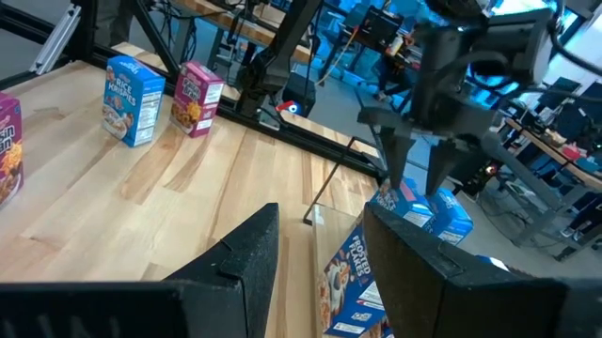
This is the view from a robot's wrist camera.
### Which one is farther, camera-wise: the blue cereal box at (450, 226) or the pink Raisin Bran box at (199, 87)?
the pink Raisin Bran box

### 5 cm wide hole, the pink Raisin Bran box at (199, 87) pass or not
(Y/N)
N

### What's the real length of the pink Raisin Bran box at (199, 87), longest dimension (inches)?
around 5.0 in

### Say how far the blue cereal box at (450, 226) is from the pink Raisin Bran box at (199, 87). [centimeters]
around 45.5 cm

